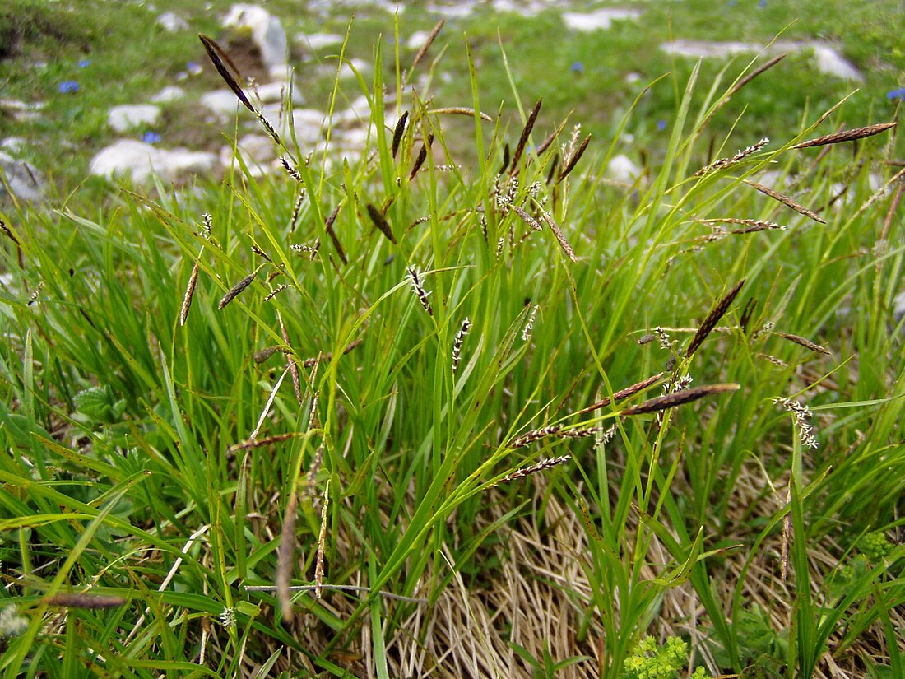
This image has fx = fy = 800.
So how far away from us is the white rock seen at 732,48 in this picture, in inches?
75.1

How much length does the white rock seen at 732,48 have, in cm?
46.2

